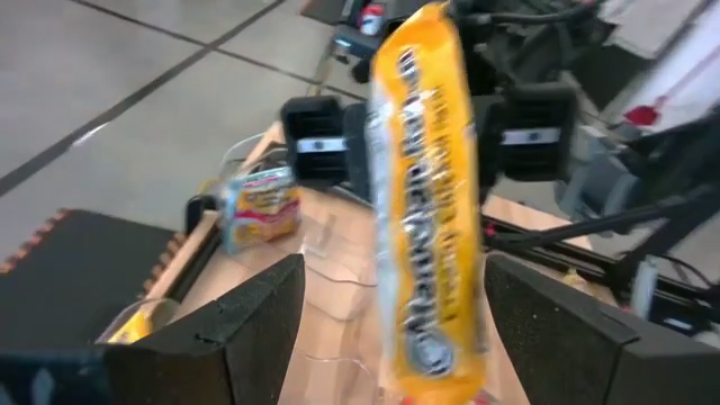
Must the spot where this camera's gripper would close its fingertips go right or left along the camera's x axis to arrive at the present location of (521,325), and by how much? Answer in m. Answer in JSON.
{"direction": "right", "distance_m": 0.028}

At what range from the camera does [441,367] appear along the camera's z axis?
11.4cm

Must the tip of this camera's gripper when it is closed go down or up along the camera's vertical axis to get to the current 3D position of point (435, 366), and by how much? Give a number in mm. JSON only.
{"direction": "down", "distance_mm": 31}

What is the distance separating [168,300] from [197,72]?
8.212ft

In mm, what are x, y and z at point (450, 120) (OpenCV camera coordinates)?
(29, -28, 120)

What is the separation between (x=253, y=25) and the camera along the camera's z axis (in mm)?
3393

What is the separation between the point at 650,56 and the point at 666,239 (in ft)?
12.838

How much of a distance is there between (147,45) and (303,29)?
1.525 metres

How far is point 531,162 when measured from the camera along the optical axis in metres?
0.238

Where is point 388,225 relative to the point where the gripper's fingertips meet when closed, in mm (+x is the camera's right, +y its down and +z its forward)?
(-1, -12, 17)

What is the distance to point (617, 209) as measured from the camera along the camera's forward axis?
152.5 centimetres

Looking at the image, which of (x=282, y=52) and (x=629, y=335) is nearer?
(x=629, y=335)

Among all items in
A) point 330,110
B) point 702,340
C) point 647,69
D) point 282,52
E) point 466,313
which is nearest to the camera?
point 466,313

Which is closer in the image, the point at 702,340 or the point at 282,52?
the point at 702,340

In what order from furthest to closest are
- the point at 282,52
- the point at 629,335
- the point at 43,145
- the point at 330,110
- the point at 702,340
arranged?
the point at 282,52, the point at 43,145, the point at 702,340, the point at 330,110, the point at 629,335

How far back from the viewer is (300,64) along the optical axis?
3.058 metres

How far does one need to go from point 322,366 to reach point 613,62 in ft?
14.832

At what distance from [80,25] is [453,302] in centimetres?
343.8

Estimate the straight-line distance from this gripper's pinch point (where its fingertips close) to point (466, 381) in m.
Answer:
0.042

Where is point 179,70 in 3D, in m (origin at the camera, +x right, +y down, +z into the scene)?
(-1.266, -0.936, 2.491)

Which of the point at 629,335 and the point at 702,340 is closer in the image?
the point at 629,335

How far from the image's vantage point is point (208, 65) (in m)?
2.635

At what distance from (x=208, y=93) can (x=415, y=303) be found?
8.565 feet

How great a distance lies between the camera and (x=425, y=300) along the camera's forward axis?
0.117 m

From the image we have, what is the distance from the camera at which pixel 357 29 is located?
0.990 metres

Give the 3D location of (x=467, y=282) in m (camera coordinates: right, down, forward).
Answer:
(0.033, 0.024, 0.114)

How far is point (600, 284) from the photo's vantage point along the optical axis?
2.333 feet
